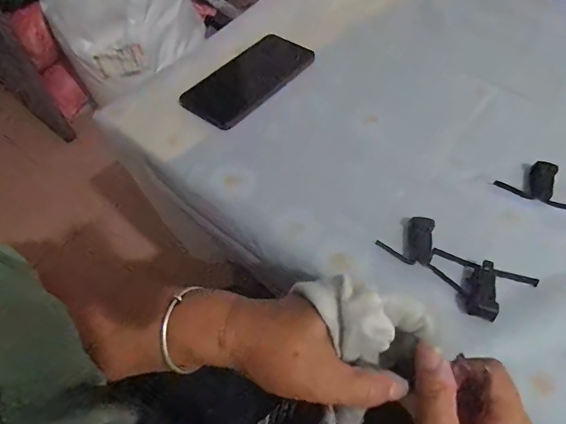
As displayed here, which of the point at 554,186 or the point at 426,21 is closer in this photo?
the point at 554,186

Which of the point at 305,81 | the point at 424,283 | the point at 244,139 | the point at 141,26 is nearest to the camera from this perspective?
the point at 424,283

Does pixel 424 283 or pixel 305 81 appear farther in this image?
pixel 305 81

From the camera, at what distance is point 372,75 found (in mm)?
479

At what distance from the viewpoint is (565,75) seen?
1.586 ft

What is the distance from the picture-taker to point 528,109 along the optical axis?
45.0 centimetres

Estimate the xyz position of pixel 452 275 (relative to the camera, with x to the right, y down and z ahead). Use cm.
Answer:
(14.2, 5.3, 33.5)

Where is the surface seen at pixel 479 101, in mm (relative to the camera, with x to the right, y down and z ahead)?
(223, -125, 455)

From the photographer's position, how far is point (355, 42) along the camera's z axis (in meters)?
0.51

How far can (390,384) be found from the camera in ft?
0.76

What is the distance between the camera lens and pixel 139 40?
959 millimetres

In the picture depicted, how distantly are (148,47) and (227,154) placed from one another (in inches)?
28.21

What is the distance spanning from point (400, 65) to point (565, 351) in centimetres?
34.3

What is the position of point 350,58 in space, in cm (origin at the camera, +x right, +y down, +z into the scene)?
(8.3, -19.1, 49.8)

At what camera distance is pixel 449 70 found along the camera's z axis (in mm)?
482

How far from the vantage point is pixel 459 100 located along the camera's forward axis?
1.486ft

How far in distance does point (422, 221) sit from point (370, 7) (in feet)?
1.10

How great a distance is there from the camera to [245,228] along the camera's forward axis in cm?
37.4

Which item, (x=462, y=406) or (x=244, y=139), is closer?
(x=462, y=406)

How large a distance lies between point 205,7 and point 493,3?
1157mm

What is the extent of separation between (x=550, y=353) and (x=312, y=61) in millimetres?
392

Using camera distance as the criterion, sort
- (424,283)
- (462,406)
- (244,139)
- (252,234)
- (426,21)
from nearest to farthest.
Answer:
(462,406) < (424,283) < (252,234) < (244,139) < (426,21)

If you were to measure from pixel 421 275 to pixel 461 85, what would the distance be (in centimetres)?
25.6
